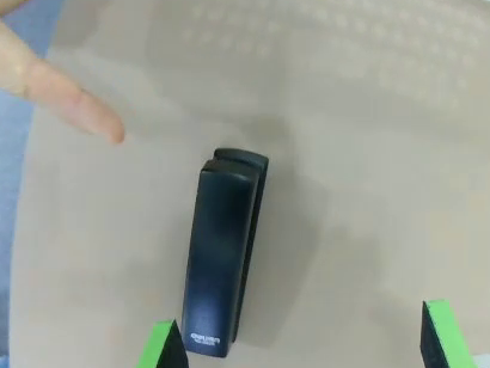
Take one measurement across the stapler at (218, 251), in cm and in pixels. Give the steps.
True size ≈ 12.1 cm
Opposite edges: (199, 354), (237, 150)
Apparent size = √((237 − 199)² + (354 − 150)²) = 208 px
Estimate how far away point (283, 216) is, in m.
0.261
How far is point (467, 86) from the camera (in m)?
0.246
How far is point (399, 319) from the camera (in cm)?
26.6
